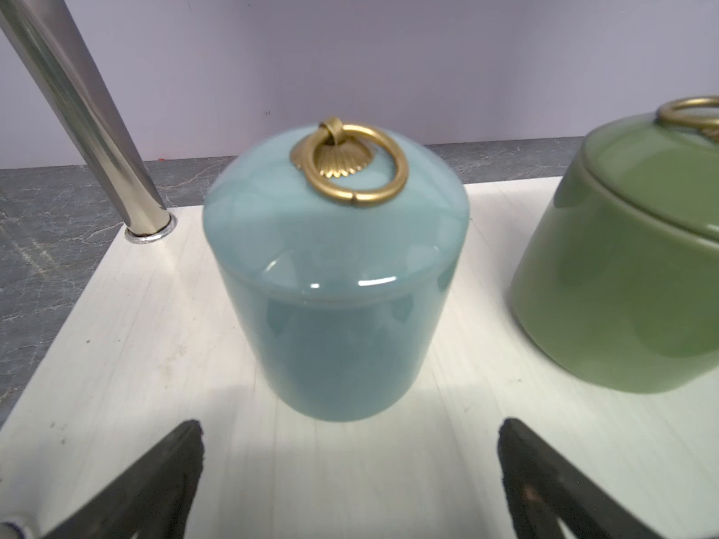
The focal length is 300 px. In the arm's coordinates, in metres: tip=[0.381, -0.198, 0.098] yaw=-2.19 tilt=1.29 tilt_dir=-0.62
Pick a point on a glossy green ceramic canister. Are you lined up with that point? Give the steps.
Glossy green ceramic canister: pixel (641, 289)
Spot straight below the gripper: (343, 460)
Offset right in the picture ≈ 0.092 m
Offset up in the picture ≈ 0.029 m
Picture right, in the arm's axes = (cos(yaw), sin(yaw)) = (cos(-2.19), sin(-2.19)) = (-0.580, -0.814)
Picture up, in the arm's axes = (-sin(yaw), cos(yaw)) = (0.814, -0.580)
Move = offset right * picture right + offset up * picture up = 0.092 * (-0.580, -0.814) + 0.029 * (0.814, -0.580) = (-0.030, -0.092) m
Target = tip + move = (0.381, -0.198) + (-0.030, -0.092) = (0.351, -0.290) m
Distance to move = sqrt((-0.030)^2 + (-0.092)^2) = 0.097 m
Lined up (within 0.02 m)? 0.097 >= 0.02, so no
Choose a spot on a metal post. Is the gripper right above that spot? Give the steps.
Metal post: pixel (38, 25)
Spot straight below the gripper: (343, 460)
Offset right in the picture ≈ -0.123 m
Offset up in the picture ≈ 0.116 m
Picture right, in the arm's axes = (cos(yaw), sin(yaw)) = (cos(-2.19), sin(-2.19)) = (-0.580, -0.814)
Picture up, in the arm's axes = (-sin(yaw), cos(yaw)) = (0.814, -0.580)
Move = offset right * picture right + offset up * picture up = -0.123 * (-0.580, -0.814) + 0.116 * (0.814, -0.580) = (0.166, 0.033) m
Target = tip + move = (0.381, -0.198) + (0.166, 0.033) = (0.547, -0.165) m
Distance to move = sqrt(0.166^2 + 0.033^2) = 0.169 m
Lined up (within 0.02 m)? 0.169 >= 0.02, so no
